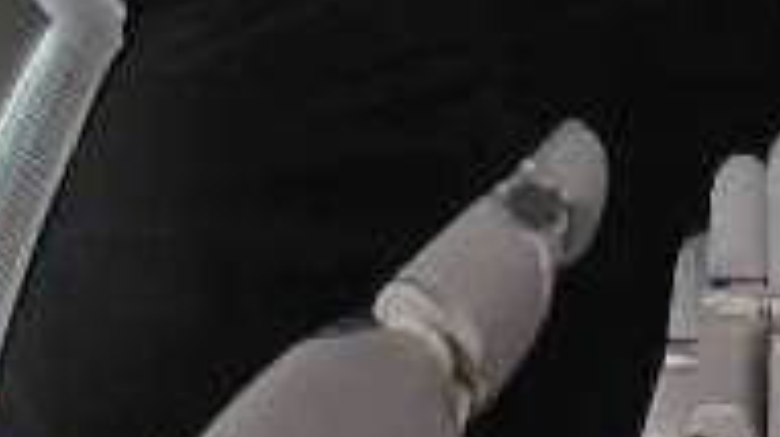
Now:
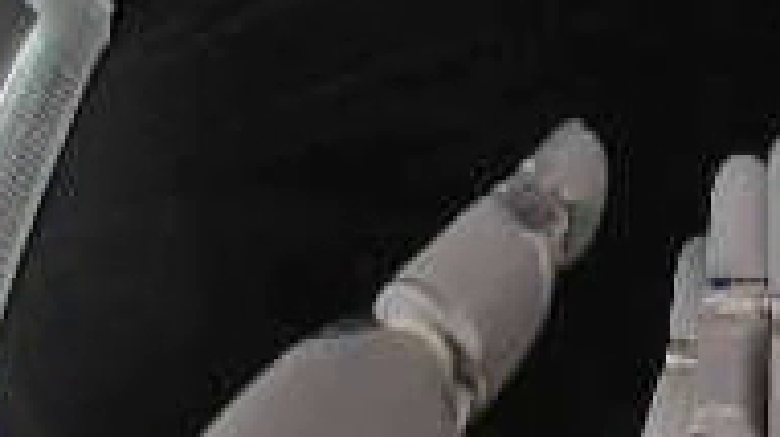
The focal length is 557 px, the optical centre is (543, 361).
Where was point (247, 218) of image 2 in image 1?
[255, 228]
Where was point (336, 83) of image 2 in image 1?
[347, 96]
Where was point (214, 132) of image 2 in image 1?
[224, 141]
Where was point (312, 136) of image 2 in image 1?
[322, 148]
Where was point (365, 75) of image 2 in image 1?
[376, 88]
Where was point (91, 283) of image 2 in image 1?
[99, 287]
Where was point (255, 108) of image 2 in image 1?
[265, 118]
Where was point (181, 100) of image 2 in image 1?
[192, 107]
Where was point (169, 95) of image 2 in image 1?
[179, 102]
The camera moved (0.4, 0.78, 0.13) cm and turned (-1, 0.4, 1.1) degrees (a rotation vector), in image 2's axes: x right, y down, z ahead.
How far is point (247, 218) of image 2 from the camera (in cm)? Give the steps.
In image 1: (255, 228)
Lens distortion: too large to triangulate
Depth by eye: about 95.4 cm
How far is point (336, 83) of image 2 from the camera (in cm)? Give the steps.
In image 1: (347, 96)
Lens distortion: too large to triangulate
Depth by eye: about 102.5 cm
